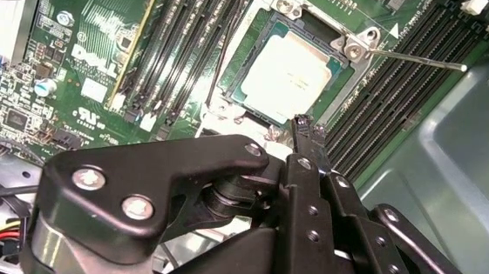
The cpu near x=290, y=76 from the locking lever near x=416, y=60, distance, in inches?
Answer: roughly 2.8 in
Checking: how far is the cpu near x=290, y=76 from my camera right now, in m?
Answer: That's 0.198 m.
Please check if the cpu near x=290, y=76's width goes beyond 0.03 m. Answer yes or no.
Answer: Yes
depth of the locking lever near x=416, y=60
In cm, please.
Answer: Around 15.5 cm.
